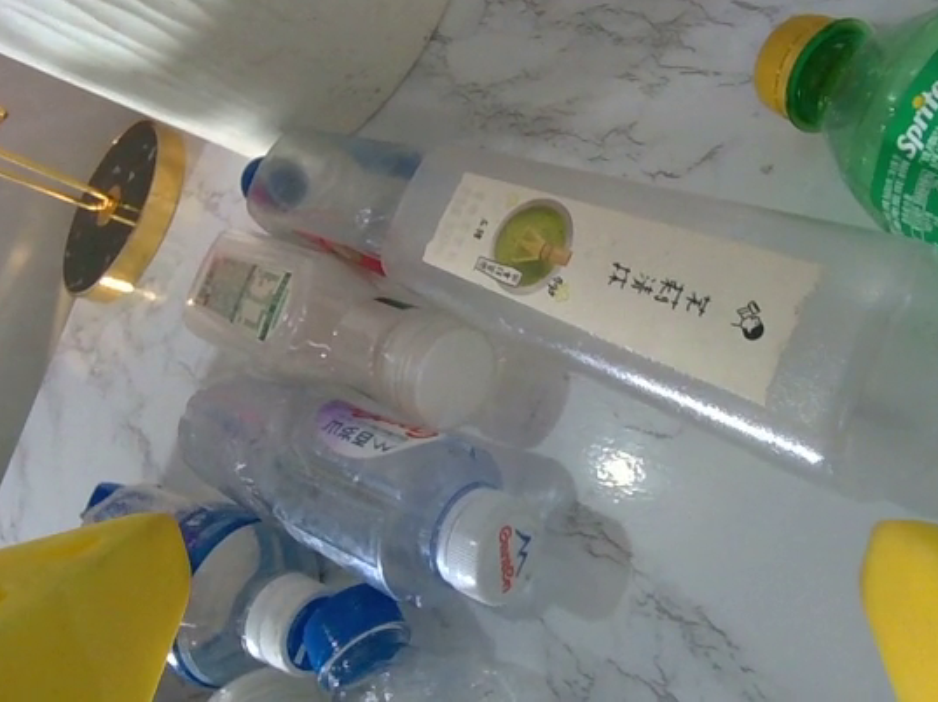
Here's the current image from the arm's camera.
in the photo, does the yellow cap at pixel column 786, row 42 have to go down or up to get to the white cap at pixel column 488, row 554?
a) down
b) up
a
Moving the yellow cap at pixel column 786, row 42 horizontally to reach the white cap at pixel column 488, row 554: right or left?
a) left
b) right
a
To head to the yellow cap at pixel column 786, row 42, should the blue cap at pixel column 355, row 631 move down or up in the image?
a) up
b) down
a
in the image, relative to the yellow cap at pixel column 786, row 42, is the blue cap at pixel column 355, row 631 left or right?
a) left
b) right
a
Would the white cap at pixel column 488, row 554 be narrow enough to fit between fingers spread 10 millimeters apart?
a) Yes
b) No
b
